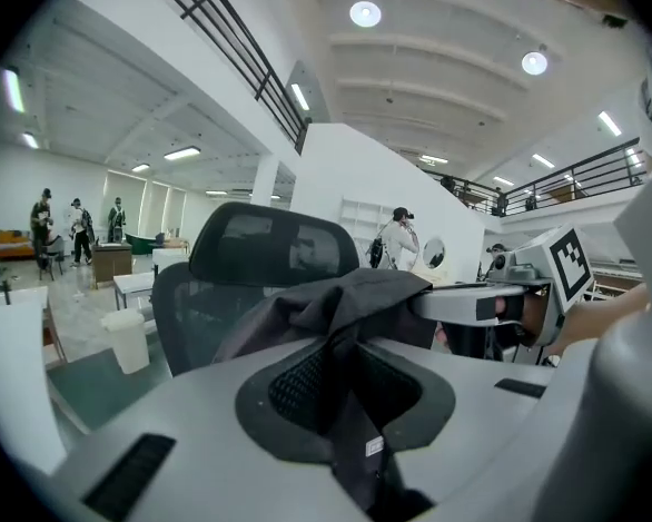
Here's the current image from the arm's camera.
distance camera the surface at (244, 245)
=> In this image, the depth of the surface at (244, 245) is roughly 0.32 metres.
distance camera the surface at (456, 127)
=> In this image, the depth of the surface at (456, 127) is roughly 4.00 metres.
distance camera the surface at (215, 177)
=> In this image, the depth of the surface at (215, 177) is roughly 4.22 metres.
distance camera the surface at (462, 122)
=> In this image, the depth of the surface at (462, 122) is roughly 3.70 metres.
distance camera the surface at (346, 175)
=> In this image, the depth of the surface at (346, 175) is roughly 2.92 metres.
distance camera the surface at (332, 212)
=> In this image, the depth of the surface at (332, 212) is roughly 3.01 metres.
Let me know the depth of the surface at (478, 227).
=> Relative to the camera, the surface at (478, 227) sits at a depth of 2.48 metres.
